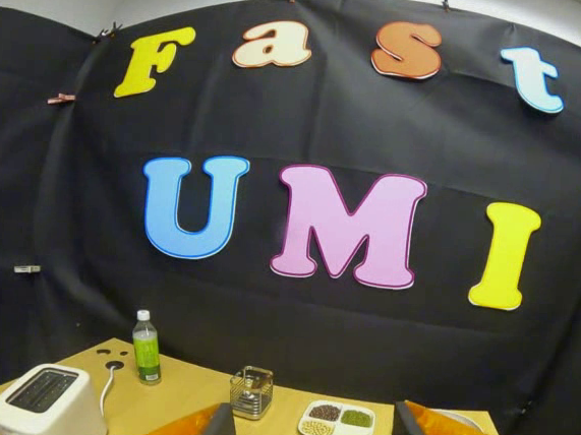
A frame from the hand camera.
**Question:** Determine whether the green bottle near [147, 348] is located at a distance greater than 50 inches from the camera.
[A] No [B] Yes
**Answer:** [A] No

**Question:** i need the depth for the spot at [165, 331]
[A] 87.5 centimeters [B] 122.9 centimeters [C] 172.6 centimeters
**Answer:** [A] 87.5 centimeters

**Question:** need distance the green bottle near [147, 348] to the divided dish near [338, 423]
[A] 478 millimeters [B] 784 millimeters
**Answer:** [A] 478 millimeters

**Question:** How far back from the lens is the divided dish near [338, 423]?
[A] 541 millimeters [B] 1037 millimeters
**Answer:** [A] 541 millimeters

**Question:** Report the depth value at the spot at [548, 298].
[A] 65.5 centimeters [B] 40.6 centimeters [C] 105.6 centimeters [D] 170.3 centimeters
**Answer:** [A] 65.5 centimeters

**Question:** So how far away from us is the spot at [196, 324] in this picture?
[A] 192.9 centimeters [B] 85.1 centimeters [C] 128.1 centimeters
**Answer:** [B] 85.1 centimeters

